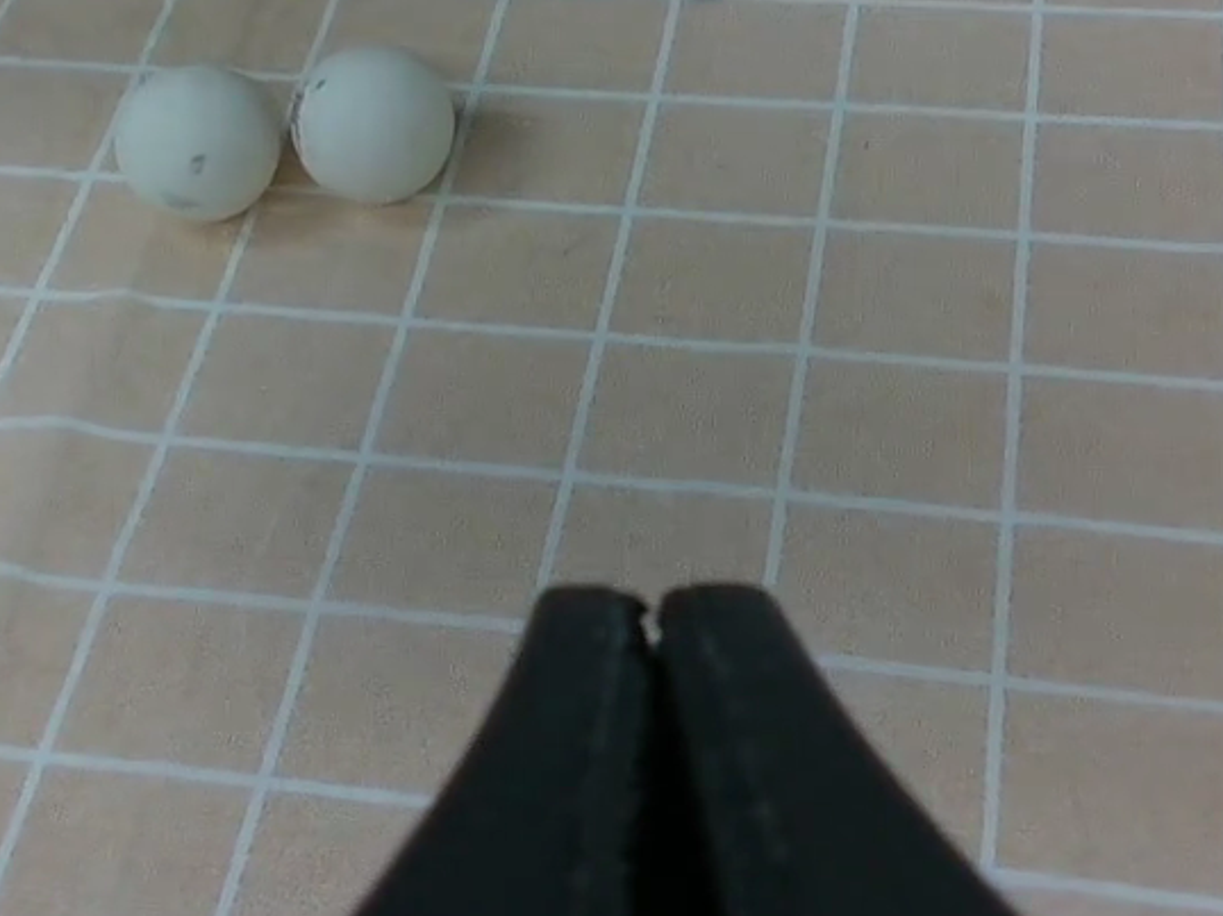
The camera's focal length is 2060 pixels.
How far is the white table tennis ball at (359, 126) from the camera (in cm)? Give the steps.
True size ≈ 3.9 cm
Endpoints: (296, 126), (455, 126)
Apparent size = 455 - 296 = 159 px
Depth = focal length · true size / apparent size = 2060 · 3.9 / 159 = 50.5 cm
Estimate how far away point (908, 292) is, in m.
0.479
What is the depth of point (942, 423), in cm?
45.4
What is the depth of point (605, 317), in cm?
48.7
